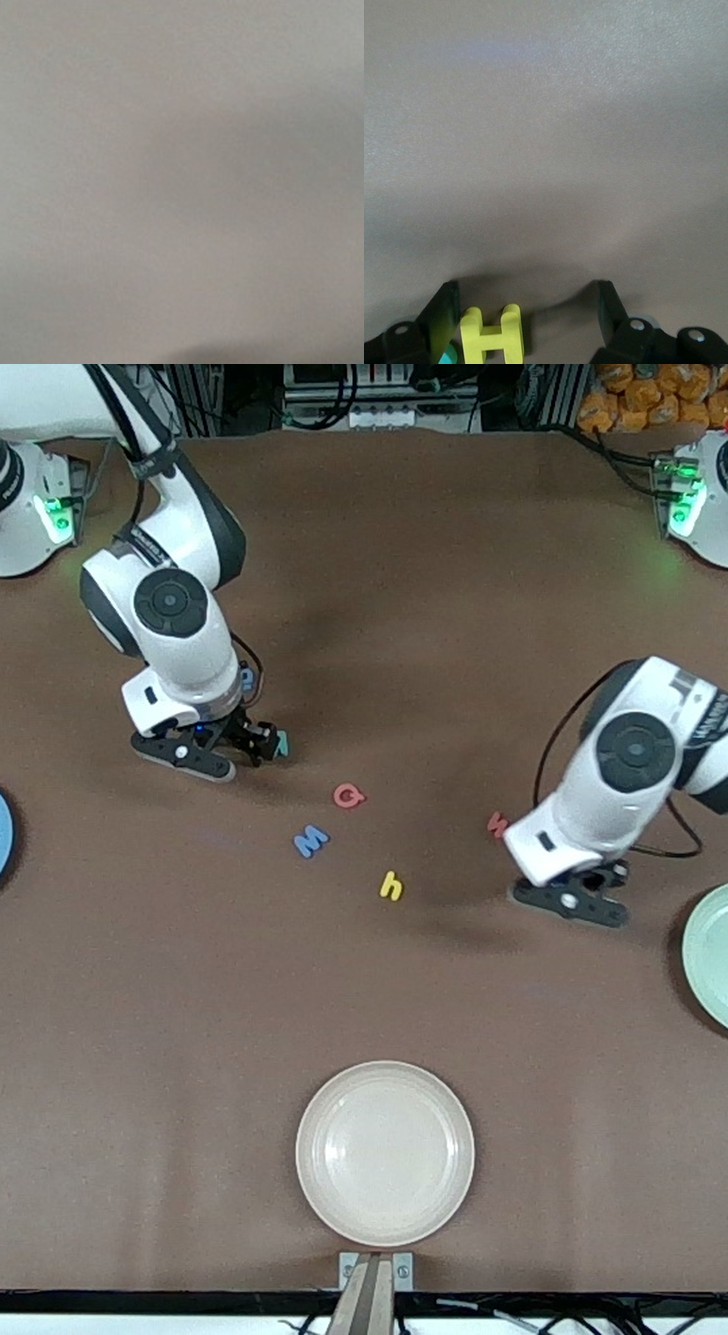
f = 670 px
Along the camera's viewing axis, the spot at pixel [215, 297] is 185 mm out.
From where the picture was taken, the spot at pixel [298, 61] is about 184 mm away.
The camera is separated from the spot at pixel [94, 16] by 184 mm.
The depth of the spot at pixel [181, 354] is 185 mm.
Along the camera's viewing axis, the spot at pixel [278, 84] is 184 mm out.
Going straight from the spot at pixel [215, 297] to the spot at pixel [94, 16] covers 83 mm.
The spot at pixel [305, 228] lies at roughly 185 mm from the camera.
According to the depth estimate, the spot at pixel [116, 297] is 185 mm from the camera.
